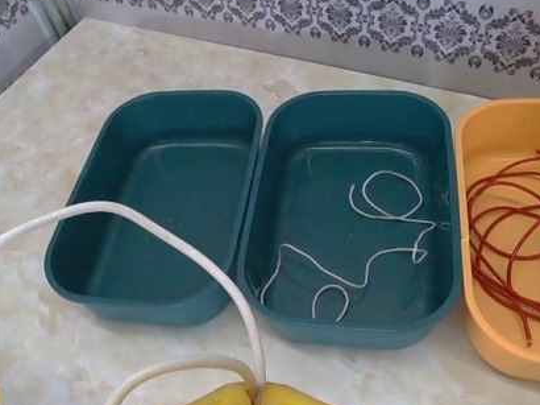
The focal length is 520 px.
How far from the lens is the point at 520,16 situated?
19.27 inches

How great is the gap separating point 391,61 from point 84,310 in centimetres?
41.9

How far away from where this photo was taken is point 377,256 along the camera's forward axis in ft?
1.508

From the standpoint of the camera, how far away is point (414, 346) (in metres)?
0.410

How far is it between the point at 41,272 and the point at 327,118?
32.1 cm

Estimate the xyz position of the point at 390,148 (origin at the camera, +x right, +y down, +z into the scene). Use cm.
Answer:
(12.1, -5.4, 53.1)

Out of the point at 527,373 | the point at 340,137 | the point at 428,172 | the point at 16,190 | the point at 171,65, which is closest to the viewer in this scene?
the point at 527,373

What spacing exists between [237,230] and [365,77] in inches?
11.54

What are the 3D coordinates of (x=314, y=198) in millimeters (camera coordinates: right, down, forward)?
(42, -4, 508)

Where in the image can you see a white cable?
[91,210]

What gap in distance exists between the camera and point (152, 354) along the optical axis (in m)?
0.432

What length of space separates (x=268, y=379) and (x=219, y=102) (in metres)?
0.278

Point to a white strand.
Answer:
(416,198)

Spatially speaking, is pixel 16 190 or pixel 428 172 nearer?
pixel 428 172

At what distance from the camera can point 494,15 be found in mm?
500

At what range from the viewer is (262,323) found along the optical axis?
438 millimetres

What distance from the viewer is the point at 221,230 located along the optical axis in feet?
1.634

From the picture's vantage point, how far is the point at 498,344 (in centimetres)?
33.8
